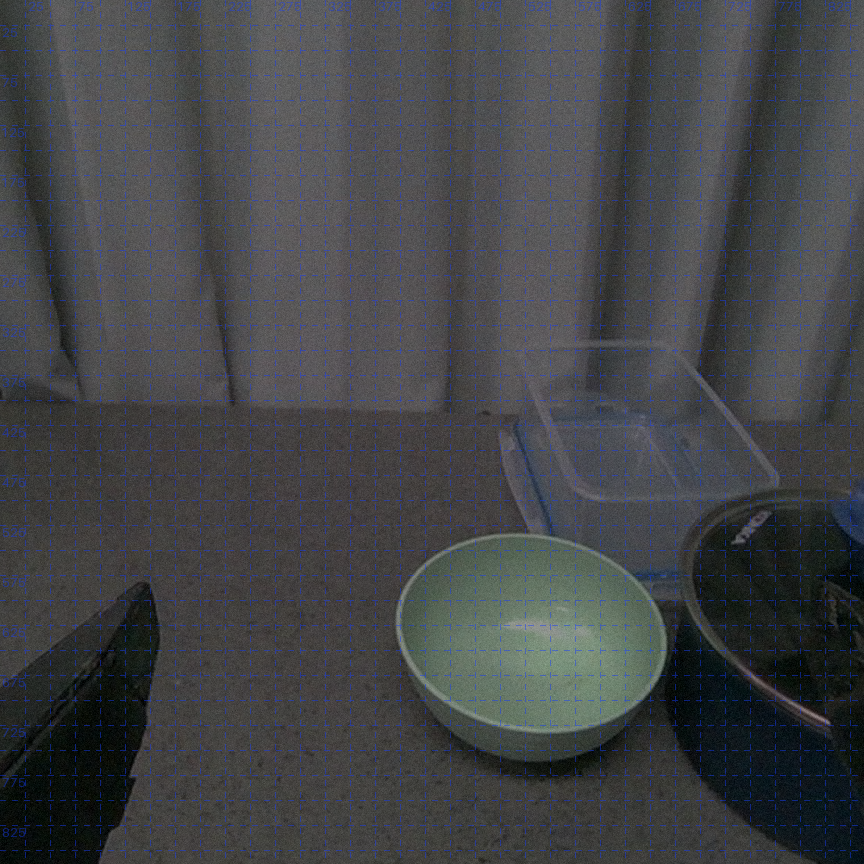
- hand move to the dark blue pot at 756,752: Right by 145 mm, down by 221 mm, forward by 145 mm.
